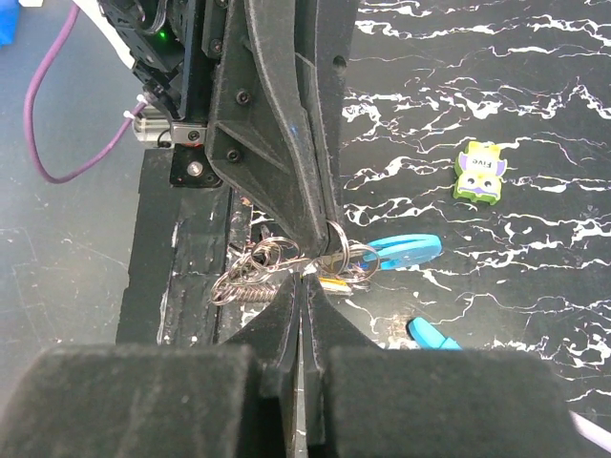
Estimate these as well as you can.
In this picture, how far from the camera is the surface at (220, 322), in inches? 17.4 inches.
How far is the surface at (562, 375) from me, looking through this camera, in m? 0.383 metres.
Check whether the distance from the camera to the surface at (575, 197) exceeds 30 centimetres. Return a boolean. True
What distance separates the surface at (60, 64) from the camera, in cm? 56.6 centimetres.
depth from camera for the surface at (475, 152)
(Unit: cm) 44.0 centimetres.
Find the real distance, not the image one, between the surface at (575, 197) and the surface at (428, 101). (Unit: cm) 20.9 centimetres.
